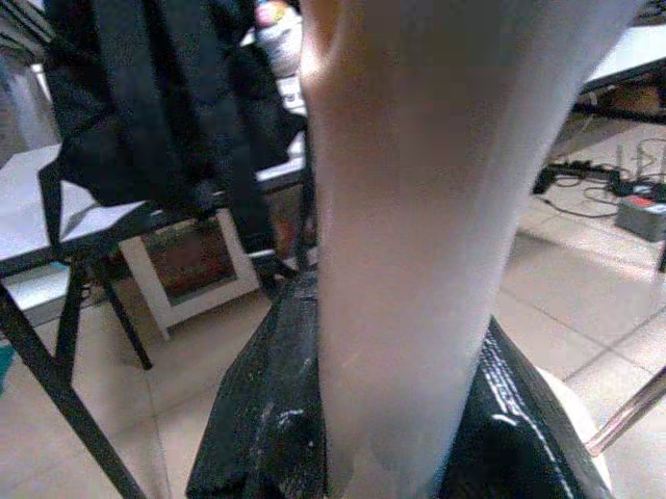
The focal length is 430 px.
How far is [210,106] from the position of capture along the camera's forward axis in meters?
0.416

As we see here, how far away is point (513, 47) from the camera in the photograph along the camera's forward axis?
0.044 metres

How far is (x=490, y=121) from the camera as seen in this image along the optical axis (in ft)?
0.156

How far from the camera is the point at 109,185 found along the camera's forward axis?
0.523 m

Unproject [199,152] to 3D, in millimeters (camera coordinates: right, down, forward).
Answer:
(-149, -112, 460)

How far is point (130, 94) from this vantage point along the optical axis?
381mm

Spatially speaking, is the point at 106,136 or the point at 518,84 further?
the point at 106,136

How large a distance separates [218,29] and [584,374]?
104.6cm

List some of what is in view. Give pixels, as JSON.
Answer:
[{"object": "broom", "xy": [406, 259]}]

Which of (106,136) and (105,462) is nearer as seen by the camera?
(106,136)

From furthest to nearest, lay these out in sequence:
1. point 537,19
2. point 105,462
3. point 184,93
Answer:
point 105,462
point 184,93
point 537,19

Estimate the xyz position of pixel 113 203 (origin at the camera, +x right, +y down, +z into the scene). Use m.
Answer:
(-0.288, -0.066, 0.542)

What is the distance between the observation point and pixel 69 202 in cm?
57.9

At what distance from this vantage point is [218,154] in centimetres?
43.4

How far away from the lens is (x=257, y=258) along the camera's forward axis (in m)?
0.511

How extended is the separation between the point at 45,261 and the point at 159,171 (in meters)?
0.193

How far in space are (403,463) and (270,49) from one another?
1.901 feet

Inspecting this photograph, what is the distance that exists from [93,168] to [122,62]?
0.598ft
